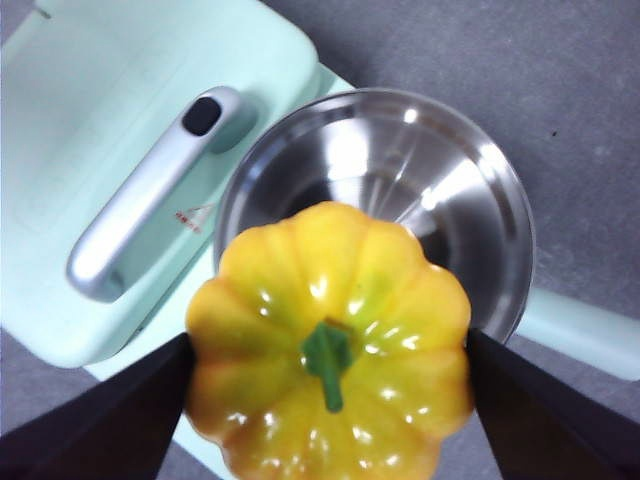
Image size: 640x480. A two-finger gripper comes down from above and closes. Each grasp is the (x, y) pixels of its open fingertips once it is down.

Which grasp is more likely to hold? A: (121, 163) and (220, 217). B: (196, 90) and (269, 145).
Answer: A

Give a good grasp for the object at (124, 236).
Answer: [[147, 147], [191, 235]]

